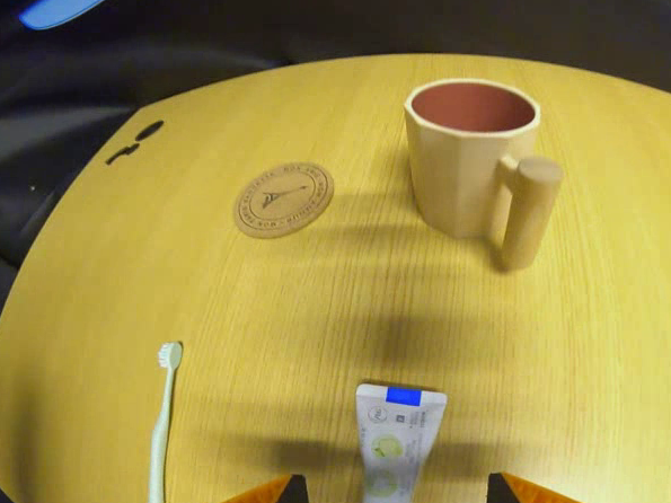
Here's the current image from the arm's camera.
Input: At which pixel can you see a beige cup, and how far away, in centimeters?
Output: (x=470, y=161), 18.0cm
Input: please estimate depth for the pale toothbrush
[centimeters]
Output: approx. 20.2cm
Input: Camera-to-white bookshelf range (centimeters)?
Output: no white bookshelf in this image
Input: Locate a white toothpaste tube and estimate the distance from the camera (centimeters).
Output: (x=387, y=494), 14.5cm
